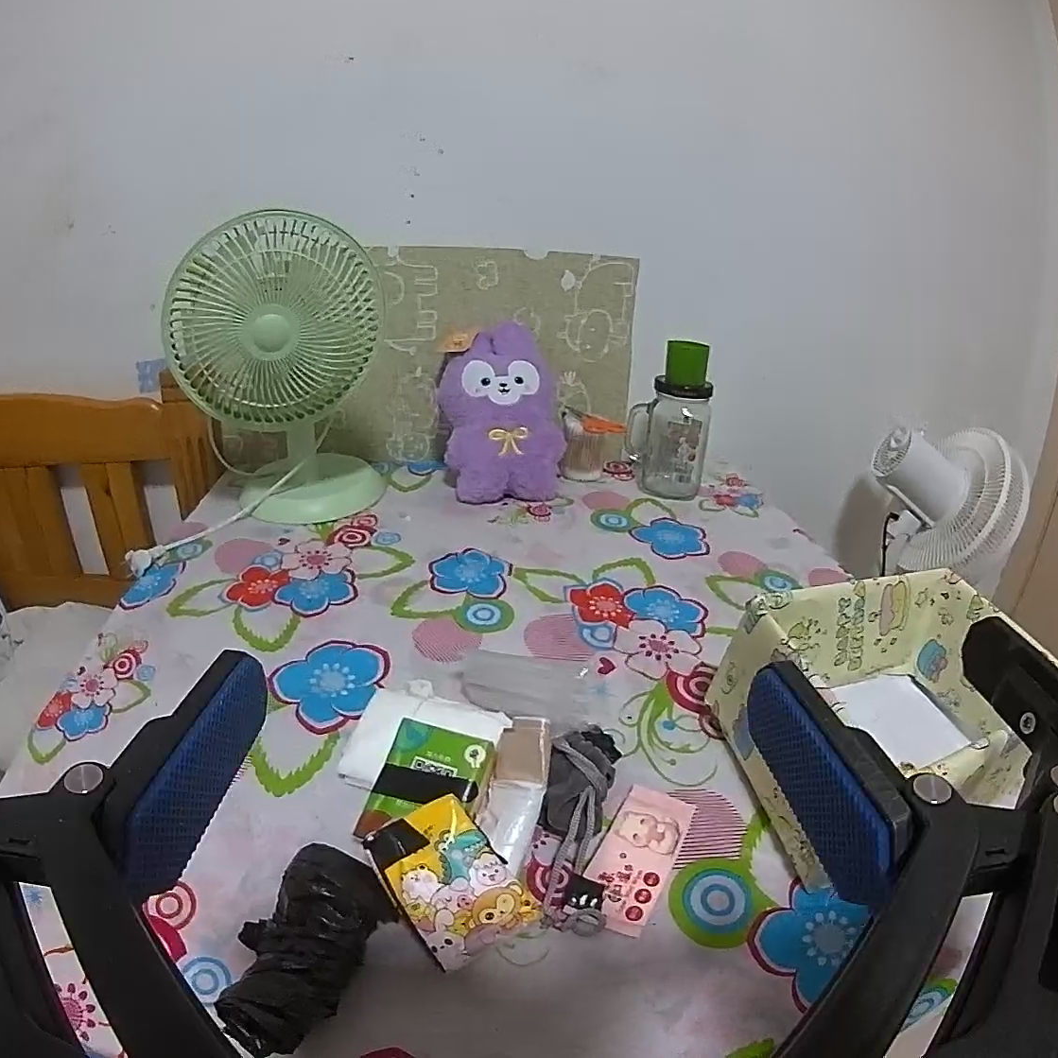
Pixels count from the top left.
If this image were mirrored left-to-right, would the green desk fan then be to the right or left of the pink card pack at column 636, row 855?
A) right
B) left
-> A
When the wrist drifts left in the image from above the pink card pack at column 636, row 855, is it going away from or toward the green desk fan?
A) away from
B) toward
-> B
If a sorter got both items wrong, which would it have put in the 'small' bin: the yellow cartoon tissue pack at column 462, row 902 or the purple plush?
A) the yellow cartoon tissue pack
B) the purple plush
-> B
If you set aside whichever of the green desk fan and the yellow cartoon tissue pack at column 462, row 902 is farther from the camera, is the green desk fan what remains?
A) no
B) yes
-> A
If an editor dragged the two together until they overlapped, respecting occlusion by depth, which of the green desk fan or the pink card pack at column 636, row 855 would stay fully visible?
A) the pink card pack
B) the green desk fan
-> A
